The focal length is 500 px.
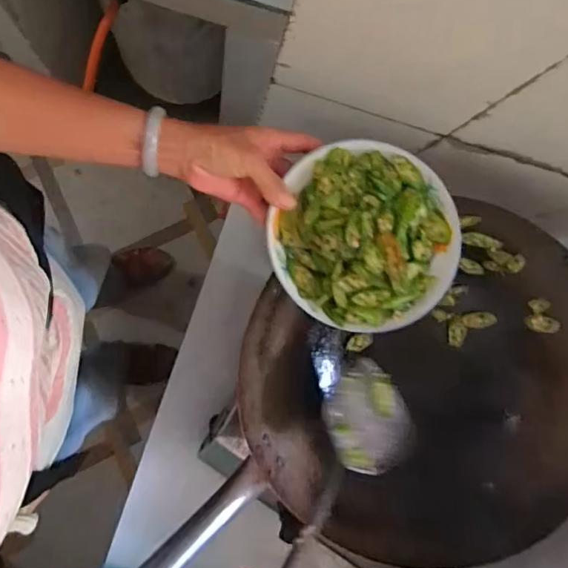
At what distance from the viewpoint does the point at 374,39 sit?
1.319 feet

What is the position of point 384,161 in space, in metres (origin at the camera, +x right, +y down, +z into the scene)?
(0.091, -0.118, 0.474)

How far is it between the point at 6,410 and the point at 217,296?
1.756ft

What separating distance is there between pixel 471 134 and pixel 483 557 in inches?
17.11

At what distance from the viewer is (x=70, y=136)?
1.248ft

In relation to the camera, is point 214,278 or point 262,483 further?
point 214,278

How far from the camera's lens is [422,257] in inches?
18.86

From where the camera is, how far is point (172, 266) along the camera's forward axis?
129.8cm

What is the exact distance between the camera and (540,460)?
627 millimetres

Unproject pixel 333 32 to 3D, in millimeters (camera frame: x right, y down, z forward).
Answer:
(42, -214, 405)

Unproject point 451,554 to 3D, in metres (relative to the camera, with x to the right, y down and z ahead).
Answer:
(0.164, 0.267, 0.616)

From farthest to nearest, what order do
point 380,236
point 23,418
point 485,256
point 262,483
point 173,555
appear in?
point 485,256, point 262,483, point 173,555, point 380,236, point 23,418

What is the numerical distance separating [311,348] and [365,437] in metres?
0.12

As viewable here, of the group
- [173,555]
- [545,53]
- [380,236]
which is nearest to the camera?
[545,53]

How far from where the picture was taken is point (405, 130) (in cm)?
55.8

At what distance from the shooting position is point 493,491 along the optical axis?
0.63 meters

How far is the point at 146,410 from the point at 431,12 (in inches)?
46.33

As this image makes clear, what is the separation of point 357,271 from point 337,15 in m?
0.21

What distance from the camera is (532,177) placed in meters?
0.60

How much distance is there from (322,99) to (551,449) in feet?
1.46

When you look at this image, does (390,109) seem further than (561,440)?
No

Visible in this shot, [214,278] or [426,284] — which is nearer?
[426,284]

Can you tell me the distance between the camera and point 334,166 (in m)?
0.46
